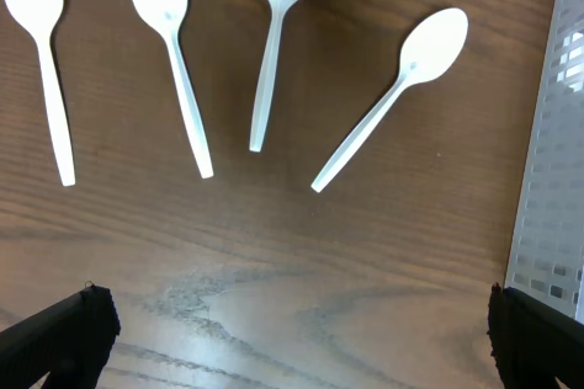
Prompt: gripper cam: up or down to line up with the spoon at (433, 46)?
Response: up

Prompt: Which way is the spoon at (433, 46) from the gripper, left or right?
Response: right

Prompt: How deep is the spoon at (433, 46) relative to the fingertips, in the gripper's pointing direction? I need it in millimeters. Number only.
Response: 234

